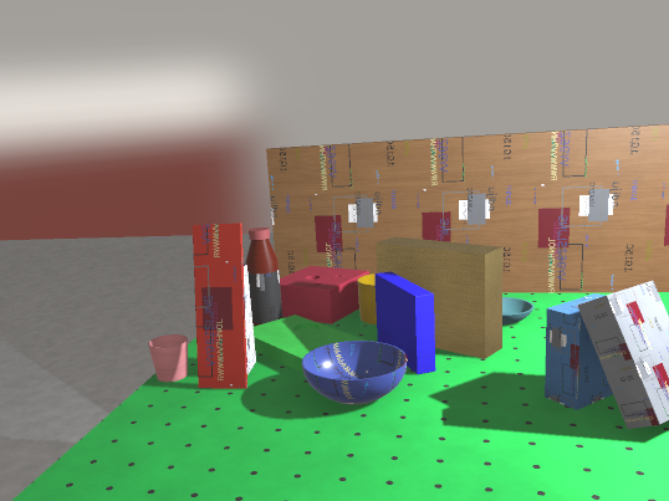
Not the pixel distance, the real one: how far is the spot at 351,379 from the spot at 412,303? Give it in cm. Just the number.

14

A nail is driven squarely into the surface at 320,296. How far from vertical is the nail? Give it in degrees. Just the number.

89

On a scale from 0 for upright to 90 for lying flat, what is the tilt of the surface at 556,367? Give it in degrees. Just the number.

0

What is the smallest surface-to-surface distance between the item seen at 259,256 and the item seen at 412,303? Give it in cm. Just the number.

16

